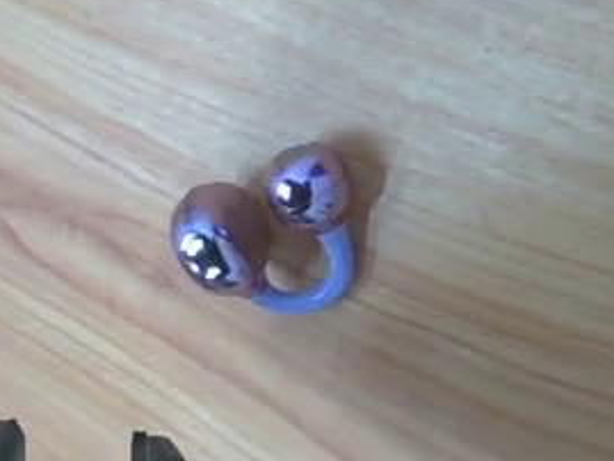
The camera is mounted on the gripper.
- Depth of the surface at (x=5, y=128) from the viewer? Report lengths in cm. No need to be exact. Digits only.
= 19
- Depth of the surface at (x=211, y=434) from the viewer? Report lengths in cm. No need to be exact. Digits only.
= 18
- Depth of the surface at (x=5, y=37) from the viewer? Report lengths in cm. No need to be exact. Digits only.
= 18
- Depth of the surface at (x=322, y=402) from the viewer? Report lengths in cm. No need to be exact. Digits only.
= 17
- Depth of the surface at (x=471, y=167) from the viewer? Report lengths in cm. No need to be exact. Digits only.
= 14
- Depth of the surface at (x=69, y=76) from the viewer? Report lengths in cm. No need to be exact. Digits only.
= 18
